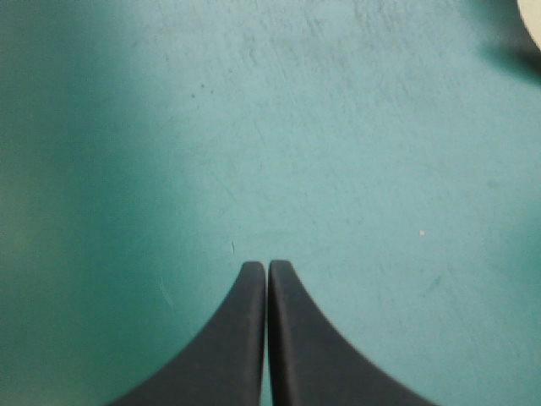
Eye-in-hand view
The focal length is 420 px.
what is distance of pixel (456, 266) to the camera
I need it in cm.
approx. 28.0 cm
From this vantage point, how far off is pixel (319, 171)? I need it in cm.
approx. 30.5 cm
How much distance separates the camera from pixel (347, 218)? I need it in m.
approx. 0.289 m
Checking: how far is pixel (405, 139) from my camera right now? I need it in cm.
approx. 31.8 cm
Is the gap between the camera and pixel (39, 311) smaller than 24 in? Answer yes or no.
yes
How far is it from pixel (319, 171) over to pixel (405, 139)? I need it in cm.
approx. 7.3 cm
